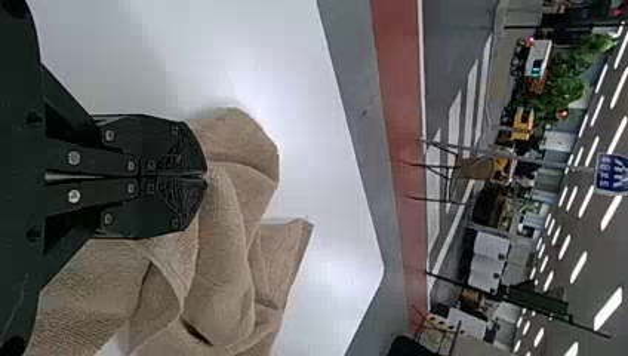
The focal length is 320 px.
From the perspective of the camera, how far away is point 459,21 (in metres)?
3.783

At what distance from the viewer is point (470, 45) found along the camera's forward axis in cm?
440.2

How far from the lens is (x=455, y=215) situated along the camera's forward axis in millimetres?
6324

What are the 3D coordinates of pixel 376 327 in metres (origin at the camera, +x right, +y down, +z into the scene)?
(0.746, 1.788, 3.797)

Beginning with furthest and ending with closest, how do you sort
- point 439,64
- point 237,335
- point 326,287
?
point 439,64
point 326,287
point 237,335

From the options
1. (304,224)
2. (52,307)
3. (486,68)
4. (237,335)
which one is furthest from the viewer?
(486,68)

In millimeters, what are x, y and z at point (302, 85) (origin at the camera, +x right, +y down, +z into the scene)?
(-15, -119, 418)

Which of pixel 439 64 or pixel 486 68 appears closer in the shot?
pixel 439 64

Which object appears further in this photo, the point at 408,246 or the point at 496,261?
the point at 496,261

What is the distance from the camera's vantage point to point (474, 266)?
817.5 cm

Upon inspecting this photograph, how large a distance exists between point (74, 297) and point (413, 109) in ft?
10.577

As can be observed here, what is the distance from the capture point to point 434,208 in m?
4.750

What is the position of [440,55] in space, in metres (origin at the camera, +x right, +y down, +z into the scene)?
(1.370, -1.311, 3.458)

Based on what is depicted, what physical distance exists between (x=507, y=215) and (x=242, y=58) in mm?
9475

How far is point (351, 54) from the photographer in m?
2.016

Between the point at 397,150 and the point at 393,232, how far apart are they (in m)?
0.952

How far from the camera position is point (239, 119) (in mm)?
322

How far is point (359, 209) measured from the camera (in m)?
0.649

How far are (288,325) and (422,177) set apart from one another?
3666 mm

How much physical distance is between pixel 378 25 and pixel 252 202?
88.30 inches

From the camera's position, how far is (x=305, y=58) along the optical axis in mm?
412

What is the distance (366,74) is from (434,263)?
4535mm

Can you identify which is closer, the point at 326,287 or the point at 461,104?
the point at 326,287
